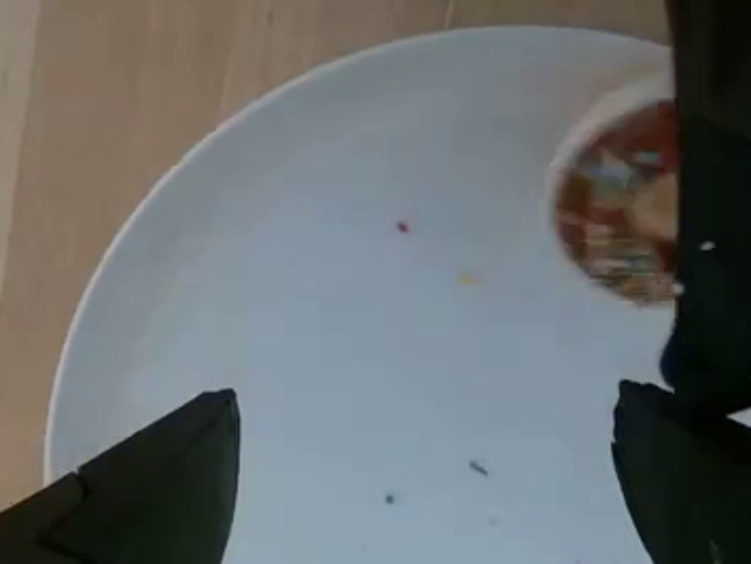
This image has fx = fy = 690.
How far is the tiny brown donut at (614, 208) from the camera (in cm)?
14.6
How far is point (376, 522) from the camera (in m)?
0.16
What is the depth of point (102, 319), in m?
0.16
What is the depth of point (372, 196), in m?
0.15
